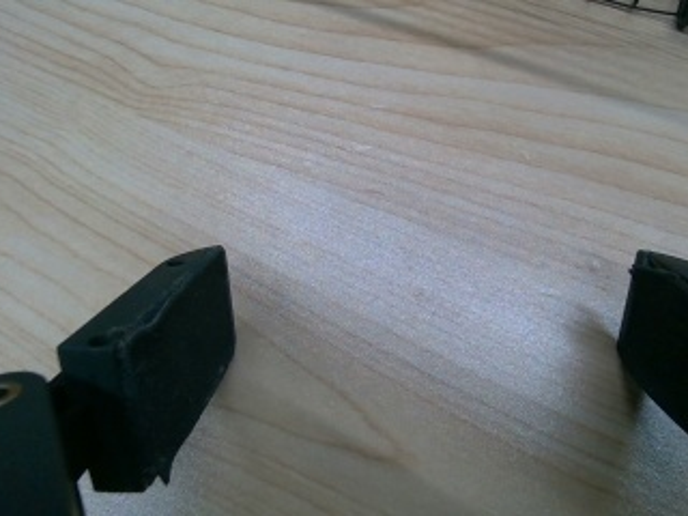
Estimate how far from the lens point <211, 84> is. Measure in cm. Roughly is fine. The range from the camera to point <211, 84> is 14cm.
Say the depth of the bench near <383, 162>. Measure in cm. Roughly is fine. The bench near <383, 162> appears at a camera distance of 12cm.
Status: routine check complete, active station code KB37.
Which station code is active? The active station code is KB37.
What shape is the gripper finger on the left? It is a chunky block with flat faces and angled edges.
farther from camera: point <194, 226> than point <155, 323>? Yes.
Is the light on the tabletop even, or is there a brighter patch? It is uneven, with a pale, bluish sheen across the middle of the tabletop.
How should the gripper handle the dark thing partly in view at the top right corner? Move the camera to see all of it first, then grip it gently so its thin bars don't bend.
